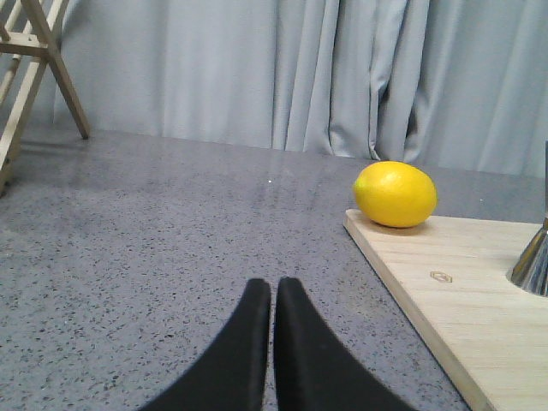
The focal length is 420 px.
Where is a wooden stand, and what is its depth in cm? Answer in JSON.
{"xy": [40, 44], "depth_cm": 47.0}
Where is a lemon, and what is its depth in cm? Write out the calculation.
Location: (396, 194)
Opposite edges: (359, 176), (432, 213)
Apparent size = sqrt((432 - 359)^2 + (213 - 176)^2) = 82 px
Physical size: about 7.7 cm
Distance = focal length * physical size / apparent size = 420 * 7.7 / 82 = 39.4 cm
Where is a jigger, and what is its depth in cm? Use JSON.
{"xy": [529, 273], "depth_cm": 33.7}
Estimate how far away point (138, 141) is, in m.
0.684
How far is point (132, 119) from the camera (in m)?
0.736
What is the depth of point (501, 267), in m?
0.371
